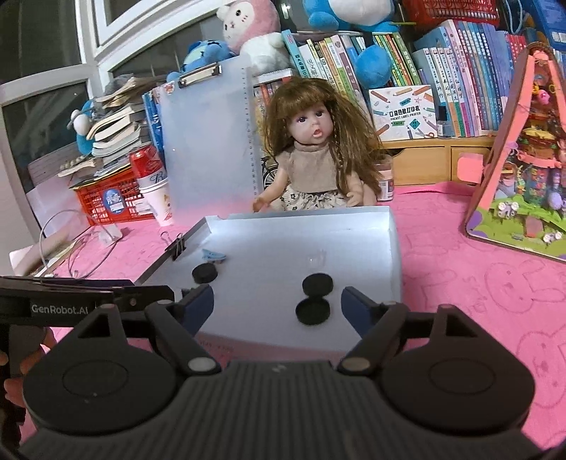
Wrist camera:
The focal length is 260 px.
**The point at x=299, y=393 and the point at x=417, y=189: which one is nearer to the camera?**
the point at x=299, y=393

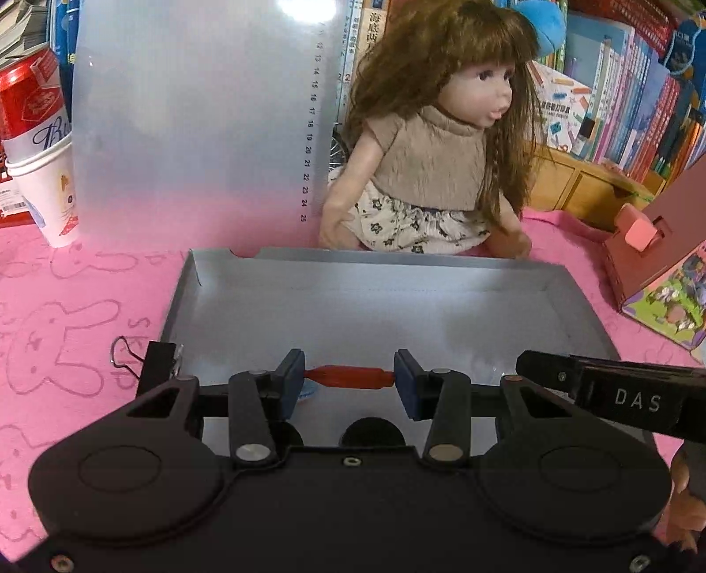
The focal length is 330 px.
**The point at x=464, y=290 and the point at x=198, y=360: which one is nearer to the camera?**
the point at x=198, y=360

